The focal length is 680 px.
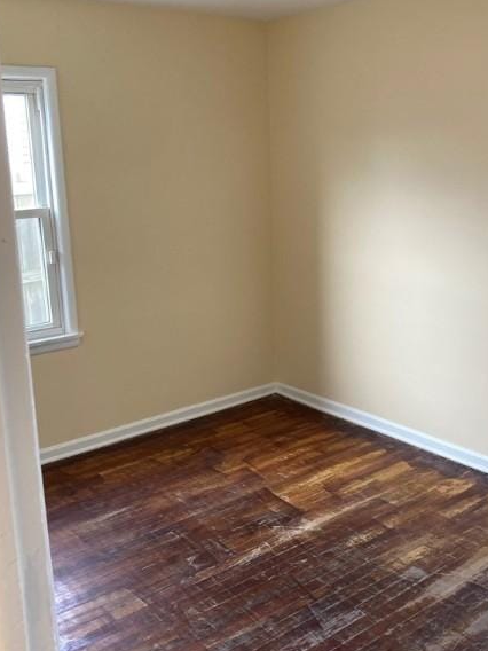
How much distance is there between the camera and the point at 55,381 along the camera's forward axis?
12.5 ft

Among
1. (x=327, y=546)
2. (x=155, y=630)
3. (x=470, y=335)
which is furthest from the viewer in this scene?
(x=470, y=335)

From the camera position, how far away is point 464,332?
3.48 m

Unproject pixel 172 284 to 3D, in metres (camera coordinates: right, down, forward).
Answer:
(-0.44, -0.25, 4.16)

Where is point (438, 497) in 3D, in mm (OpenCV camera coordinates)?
(936, 830, 3262)

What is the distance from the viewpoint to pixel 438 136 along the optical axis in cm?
340

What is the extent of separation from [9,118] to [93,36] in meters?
0.63

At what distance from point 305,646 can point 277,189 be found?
2913mm

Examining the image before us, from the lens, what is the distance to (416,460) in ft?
12.1

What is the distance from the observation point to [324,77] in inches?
155

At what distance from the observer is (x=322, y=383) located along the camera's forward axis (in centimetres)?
443

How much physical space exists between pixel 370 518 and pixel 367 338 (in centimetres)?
124

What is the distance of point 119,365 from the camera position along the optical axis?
13.2 feet

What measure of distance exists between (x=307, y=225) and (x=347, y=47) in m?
1.07

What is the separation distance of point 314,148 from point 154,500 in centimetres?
225

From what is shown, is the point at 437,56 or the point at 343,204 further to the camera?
the point at 343,204

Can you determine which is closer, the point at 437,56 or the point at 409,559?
the point at 409,559

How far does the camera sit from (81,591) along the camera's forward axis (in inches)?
106

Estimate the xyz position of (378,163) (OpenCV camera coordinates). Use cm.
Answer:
(75, -90, 374)

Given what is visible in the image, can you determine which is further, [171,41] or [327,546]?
[171,41]

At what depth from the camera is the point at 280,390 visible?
478 cm

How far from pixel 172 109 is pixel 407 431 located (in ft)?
7.61

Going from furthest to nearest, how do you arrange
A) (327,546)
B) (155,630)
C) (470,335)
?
(470,335) > (327,546) > (155,630)
